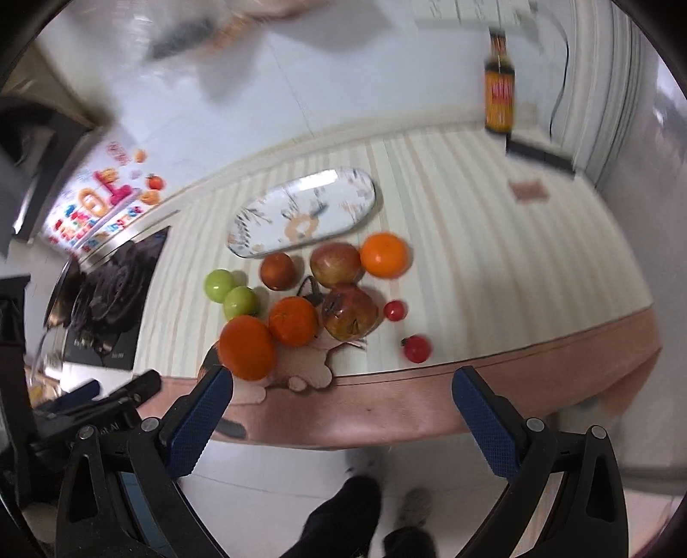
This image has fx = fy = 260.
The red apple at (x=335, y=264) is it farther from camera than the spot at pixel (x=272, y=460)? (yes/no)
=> No.
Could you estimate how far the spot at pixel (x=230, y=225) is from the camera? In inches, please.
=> Roughly 18.7 inches.
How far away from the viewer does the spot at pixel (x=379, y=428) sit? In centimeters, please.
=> Roughly 28.4 centimeters.
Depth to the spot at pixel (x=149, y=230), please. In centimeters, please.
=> Roughly 65.9 centimeters.
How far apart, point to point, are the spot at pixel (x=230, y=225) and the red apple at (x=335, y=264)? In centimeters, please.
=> Roughly 26.6 centimeters.
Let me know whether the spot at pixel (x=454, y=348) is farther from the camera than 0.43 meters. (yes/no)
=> No.
